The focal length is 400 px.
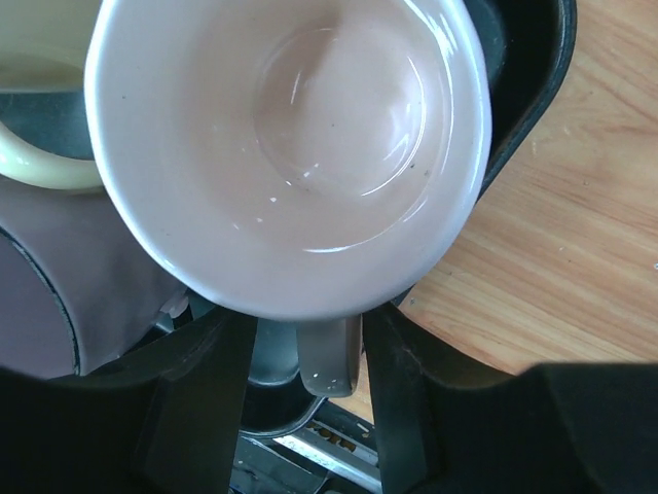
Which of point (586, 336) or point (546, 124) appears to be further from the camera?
point (586, 336)

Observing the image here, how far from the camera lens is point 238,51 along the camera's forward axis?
0.12 metres

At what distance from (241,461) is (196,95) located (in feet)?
0.75

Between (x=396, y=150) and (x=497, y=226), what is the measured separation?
0.06 m

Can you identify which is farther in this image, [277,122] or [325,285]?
[277,122]

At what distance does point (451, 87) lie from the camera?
7.8 cm

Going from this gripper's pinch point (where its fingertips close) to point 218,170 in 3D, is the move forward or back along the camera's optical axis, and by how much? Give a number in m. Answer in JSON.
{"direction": "back", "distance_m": 0.031}

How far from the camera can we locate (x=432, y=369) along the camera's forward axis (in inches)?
2.92

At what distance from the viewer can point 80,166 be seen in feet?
0.41

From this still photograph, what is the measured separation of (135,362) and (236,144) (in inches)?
3.04

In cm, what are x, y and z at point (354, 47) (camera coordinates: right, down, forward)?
(1.0, -6.7, 13.5)

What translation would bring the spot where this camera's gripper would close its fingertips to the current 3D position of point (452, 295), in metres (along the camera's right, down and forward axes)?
(0.065, 0.004, 0.034)

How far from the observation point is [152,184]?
0.10 m

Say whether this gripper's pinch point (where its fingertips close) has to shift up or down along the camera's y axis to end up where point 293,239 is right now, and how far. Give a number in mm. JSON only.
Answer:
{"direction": "up", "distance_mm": 21}

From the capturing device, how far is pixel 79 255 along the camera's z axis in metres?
0.12

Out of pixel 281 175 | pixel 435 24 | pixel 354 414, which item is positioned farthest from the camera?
pixel 354 414

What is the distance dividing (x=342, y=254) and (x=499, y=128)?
0.258 feet

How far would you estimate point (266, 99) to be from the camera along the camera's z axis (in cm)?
14.2

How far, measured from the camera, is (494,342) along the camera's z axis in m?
0.19

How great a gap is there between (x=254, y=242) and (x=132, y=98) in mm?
45

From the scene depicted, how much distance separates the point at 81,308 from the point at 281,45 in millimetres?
106

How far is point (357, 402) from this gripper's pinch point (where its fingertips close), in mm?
97

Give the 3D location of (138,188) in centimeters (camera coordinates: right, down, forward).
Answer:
(-4.5, -1.3, 9.5)

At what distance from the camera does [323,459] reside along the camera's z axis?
0.24 metres

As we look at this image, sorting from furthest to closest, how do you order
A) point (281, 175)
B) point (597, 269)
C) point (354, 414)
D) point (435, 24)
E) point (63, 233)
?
point (354, 414)
point (597, 269)
point (281, 175)
point (63, 233)
point (435, 24)

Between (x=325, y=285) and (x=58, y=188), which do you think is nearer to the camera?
(x=325, y=285)

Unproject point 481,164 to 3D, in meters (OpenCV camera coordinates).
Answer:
(0.032, -0.016, 0.081)
